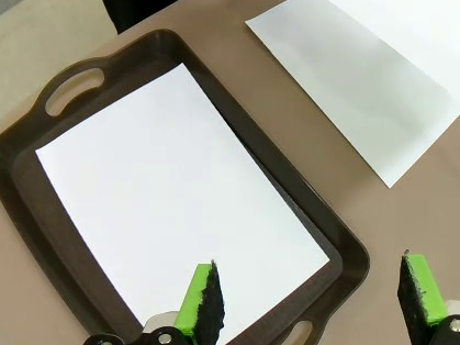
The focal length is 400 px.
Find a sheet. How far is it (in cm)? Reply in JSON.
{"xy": [385, 107], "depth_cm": 53.7}
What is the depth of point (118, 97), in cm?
44.3
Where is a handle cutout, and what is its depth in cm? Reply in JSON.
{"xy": [90, 79], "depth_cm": 43.9}
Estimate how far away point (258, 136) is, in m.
0.452
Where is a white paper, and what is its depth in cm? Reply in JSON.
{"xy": [164, 195], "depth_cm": 42.1}
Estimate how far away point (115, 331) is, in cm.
36.1
